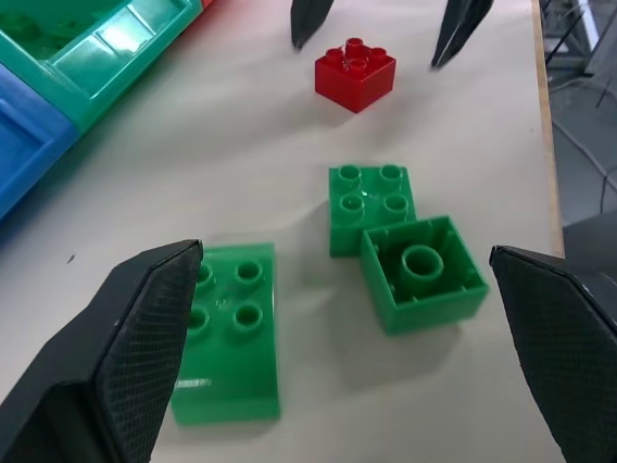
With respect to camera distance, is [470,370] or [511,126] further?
[511,126]

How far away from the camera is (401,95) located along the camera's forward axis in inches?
8.91

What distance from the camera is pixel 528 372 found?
8.5 centimetres

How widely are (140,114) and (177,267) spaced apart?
17.1 centimetres

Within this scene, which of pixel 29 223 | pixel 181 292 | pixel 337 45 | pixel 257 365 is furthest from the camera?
pixel 337 45

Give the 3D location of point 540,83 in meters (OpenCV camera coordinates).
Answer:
(0.124, -0.080, 0.225)

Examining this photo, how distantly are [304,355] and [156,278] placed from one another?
72 mm

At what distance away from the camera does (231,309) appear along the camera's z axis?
0.418 feet

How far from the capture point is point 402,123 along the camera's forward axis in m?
0.21

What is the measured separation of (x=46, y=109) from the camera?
168 millimetres

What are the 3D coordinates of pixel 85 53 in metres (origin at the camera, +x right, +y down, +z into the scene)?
(-0.097, -0.078, 0.187)

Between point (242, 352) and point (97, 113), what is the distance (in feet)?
0.43

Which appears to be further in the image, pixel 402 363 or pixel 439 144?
pixel 439 144

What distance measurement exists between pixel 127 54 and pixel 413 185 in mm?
145

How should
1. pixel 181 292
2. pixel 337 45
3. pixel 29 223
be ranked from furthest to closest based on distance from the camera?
1. pixel 337 45
2. pixel 29 223
3. pixel 181 292

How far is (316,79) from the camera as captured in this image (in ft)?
0.74

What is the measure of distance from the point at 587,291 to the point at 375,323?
78 millimetres

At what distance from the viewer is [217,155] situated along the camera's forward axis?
7.98 inches

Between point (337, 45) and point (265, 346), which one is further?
point (337, 45)

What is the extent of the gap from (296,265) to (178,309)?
0.08 metres

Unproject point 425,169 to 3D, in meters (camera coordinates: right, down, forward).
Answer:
(0.051, -0.028, 0.188)

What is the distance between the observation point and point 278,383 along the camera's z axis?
13.0 cm

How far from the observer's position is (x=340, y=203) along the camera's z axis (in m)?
0.16
